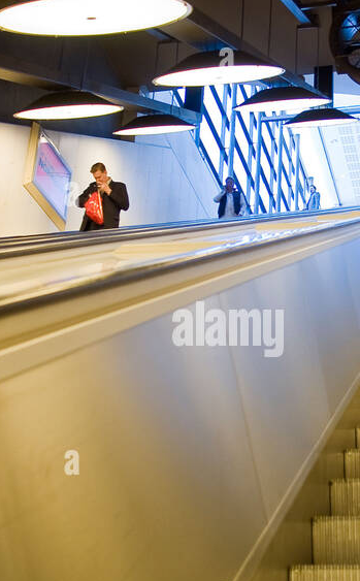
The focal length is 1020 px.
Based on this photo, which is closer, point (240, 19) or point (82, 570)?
point (82, 570)

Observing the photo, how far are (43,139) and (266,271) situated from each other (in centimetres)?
1522

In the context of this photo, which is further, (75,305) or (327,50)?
(327,50)

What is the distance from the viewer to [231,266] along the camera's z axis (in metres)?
3.49

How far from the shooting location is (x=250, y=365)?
3.44 meters

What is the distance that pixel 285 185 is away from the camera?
3603 centimetres

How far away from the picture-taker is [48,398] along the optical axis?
6.34 ft

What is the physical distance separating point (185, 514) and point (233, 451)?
551 mm

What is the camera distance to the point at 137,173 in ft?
71.5

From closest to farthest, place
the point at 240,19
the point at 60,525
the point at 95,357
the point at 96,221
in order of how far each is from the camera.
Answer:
the point at 60,525, the point at 95,357, the point at 96,221, the point at 240,19

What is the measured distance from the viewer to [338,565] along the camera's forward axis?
3.42m

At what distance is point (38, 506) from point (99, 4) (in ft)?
22.4

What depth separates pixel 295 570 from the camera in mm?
3350

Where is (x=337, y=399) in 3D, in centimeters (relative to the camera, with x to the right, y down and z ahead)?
(76, 53, 488)

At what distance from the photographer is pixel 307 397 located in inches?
167

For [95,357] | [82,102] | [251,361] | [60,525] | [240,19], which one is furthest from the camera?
[240,19]

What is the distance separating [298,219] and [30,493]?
7858 mm

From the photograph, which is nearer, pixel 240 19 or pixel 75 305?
pixel 75 305

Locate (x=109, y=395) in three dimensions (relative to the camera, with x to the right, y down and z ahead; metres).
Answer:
(-0.15, 0.23, 2.24)

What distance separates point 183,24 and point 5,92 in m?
7.06

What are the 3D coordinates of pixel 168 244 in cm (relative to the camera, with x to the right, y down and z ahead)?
(-5, -22, 487)

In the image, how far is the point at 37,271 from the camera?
281 cm

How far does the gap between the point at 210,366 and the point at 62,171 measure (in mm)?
16716
